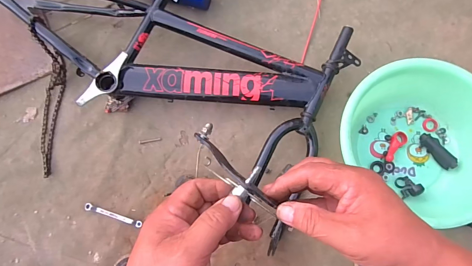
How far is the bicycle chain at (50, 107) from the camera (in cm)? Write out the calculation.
Opposite edges: (37, 16), (51, 174)
Physical span ≈ 38.0 cm
Apparent span = √((51 - 37)² + (174 - 16)²) = 159 px
Focal length ≈ 300 px
Distance from the camera = focal length · physical span / apparent span = 300 · 38.0 / 159 = 71.7 cm
